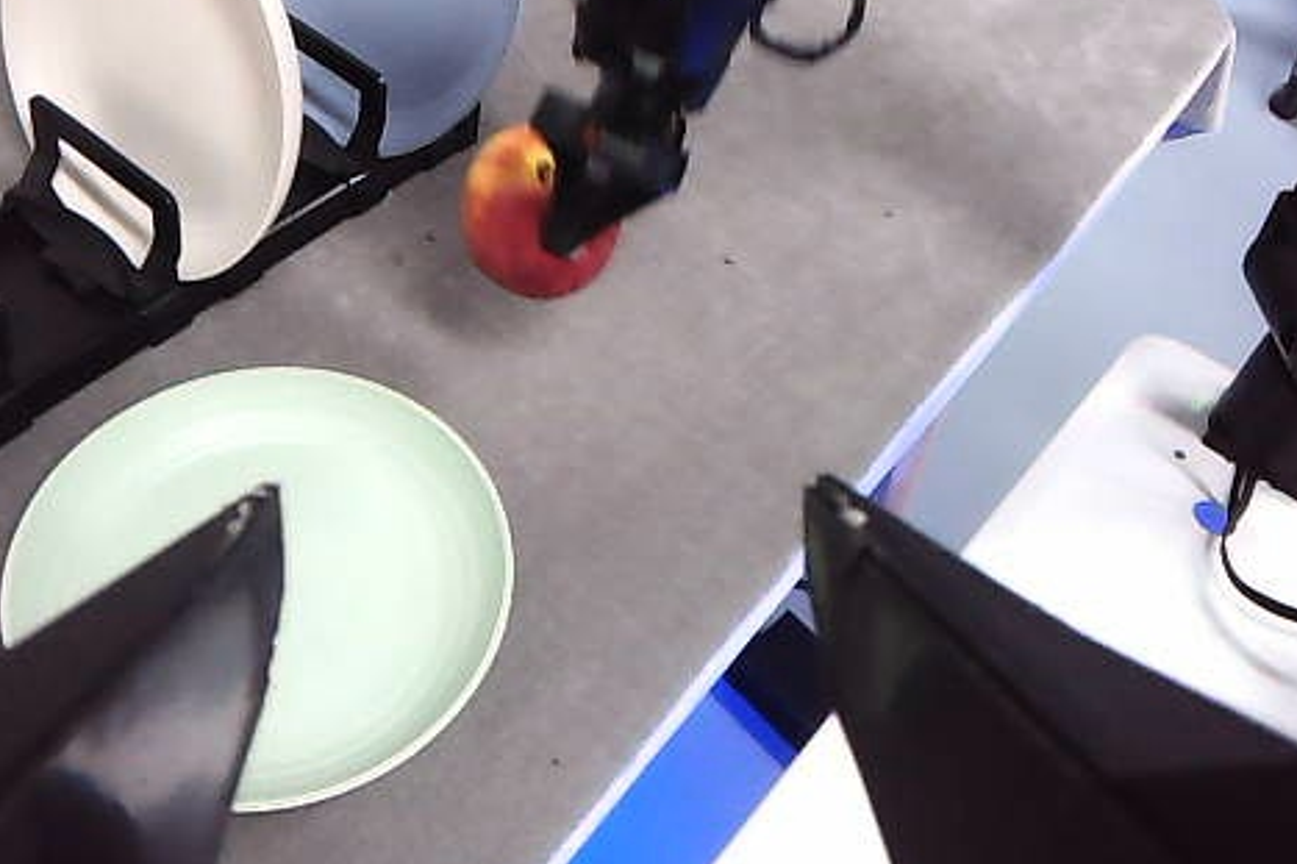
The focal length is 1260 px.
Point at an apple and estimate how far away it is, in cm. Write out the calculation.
Location: (509, 181)
Edge pixels: (474, 162), (583, 285)
Span in the image = sqrt((583 - 474)^2 + (285 - 162)^2) = 164 px
Actual span ≈ 7.8 cm
Depth = focal length * actual span / span in the image = 1260 * 7.8 / 164 = 59.9 cm
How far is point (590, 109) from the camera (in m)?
0.521
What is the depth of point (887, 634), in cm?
10.9
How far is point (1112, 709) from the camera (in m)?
0.085
